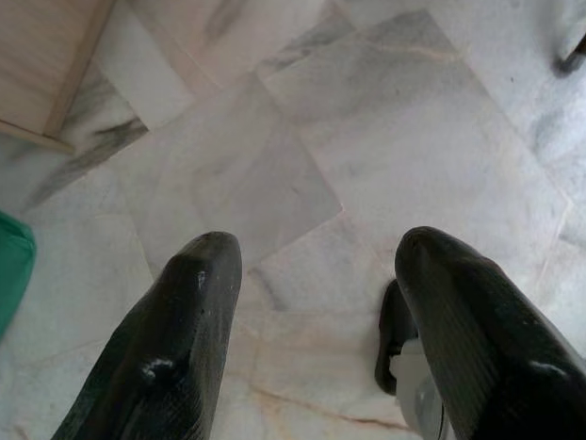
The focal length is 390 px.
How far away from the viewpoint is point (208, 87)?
76.2 centimetres

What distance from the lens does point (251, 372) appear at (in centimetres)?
69.5

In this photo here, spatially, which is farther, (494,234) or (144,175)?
(144,175)

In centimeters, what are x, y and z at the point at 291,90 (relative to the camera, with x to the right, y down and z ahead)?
(-0.3, -24.8, 73.1)

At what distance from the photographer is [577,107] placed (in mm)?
673

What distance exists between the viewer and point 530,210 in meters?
0.665

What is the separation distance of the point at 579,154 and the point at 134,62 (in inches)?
34.99

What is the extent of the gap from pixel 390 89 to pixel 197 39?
16.11 inches

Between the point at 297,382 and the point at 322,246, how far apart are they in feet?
0.820

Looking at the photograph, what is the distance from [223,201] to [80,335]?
0.414 metres

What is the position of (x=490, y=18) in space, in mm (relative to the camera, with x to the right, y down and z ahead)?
(367, -375, 700)

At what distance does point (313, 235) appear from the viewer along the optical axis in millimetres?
702

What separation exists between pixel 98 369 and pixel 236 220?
65.0 cm

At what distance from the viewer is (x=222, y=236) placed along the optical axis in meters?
0.097

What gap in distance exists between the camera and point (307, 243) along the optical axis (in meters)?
0.702

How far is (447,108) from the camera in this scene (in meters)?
0.694

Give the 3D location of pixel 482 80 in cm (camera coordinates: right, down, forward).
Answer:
(34.8, -25.6, 69.2)

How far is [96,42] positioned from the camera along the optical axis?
82.5 cm

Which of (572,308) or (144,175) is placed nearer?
(572,308)

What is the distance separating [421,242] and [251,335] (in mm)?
652
